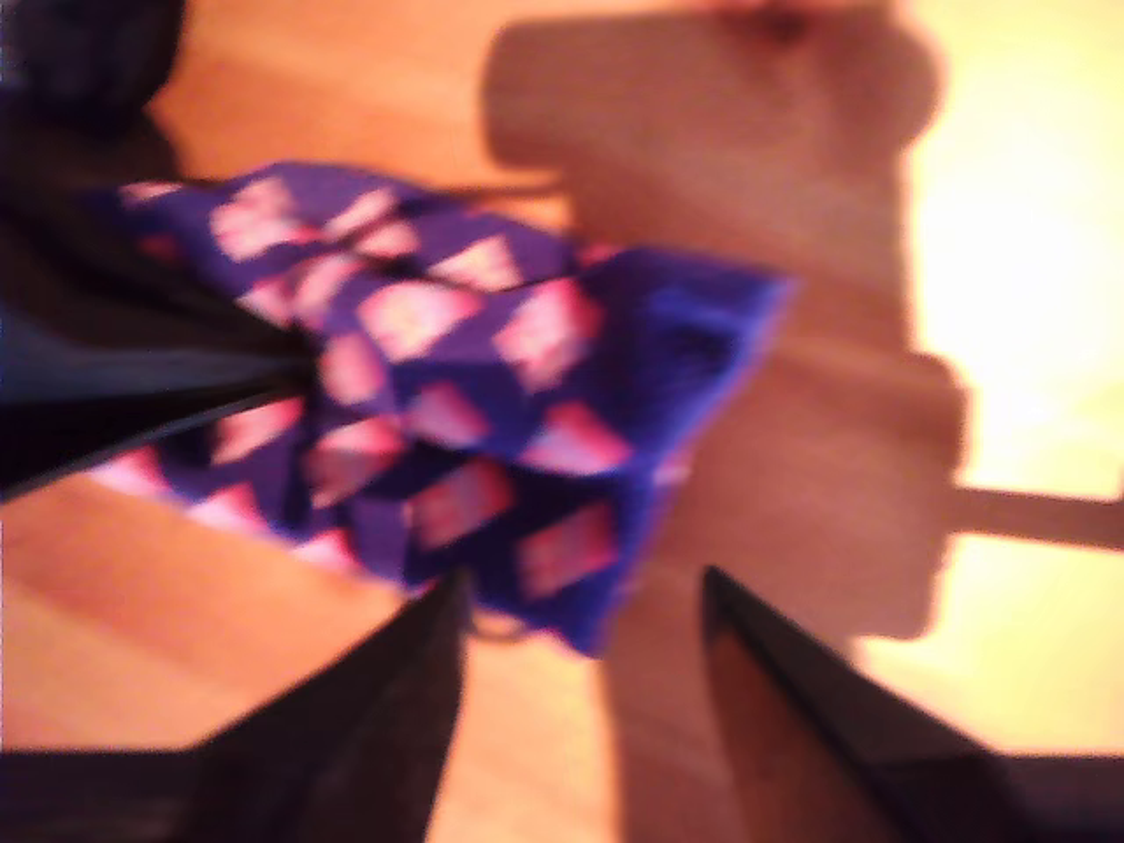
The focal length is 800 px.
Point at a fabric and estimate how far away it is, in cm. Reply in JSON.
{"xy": [434, 306], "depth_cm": 16.5}
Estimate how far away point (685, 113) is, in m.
0.168
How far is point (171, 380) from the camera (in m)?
0.176
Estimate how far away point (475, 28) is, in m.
0.178
